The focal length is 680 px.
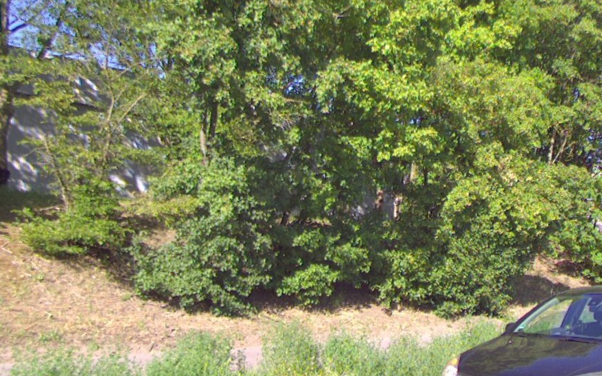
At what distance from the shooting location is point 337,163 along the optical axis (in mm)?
12180

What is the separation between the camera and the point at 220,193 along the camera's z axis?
10754 mm

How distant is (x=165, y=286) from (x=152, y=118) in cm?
652

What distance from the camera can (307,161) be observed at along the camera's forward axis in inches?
501

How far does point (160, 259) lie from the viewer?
11359 millimetres

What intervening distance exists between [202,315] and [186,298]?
0.40 meters

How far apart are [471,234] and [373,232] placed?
2.39 meters

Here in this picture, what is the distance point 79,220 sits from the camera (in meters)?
11.0

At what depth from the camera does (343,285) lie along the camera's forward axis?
1452cm

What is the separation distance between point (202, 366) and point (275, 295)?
7018mm

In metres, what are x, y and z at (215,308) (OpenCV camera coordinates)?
(-1.44, 1.96, 11.44)

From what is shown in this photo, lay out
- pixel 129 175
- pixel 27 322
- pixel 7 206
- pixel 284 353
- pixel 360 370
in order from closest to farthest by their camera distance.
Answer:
pixel 360 370 < pixel 284 353 < pixel 27 322 < pixel 7 206 < pixel 129 175

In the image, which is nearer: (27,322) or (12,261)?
(27,322)

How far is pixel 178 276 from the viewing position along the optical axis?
1126 cm

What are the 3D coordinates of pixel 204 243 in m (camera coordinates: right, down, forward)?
(-1.53, 0.87, 11.02)

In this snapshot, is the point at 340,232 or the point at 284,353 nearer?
the point at 284,353

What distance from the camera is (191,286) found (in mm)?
11124

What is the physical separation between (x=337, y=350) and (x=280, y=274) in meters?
5.18

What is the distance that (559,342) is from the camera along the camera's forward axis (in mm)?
5718

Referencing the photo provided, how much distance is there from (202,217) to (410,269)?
4948 mm

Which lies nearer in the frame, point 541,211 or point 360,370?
point 360,370

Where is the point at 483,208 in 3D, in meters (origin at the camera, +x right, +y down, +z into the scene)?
(3.87, 0.43, 14.29)

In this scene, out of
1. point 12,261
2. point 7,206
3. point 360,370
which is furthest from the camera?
point 7,206
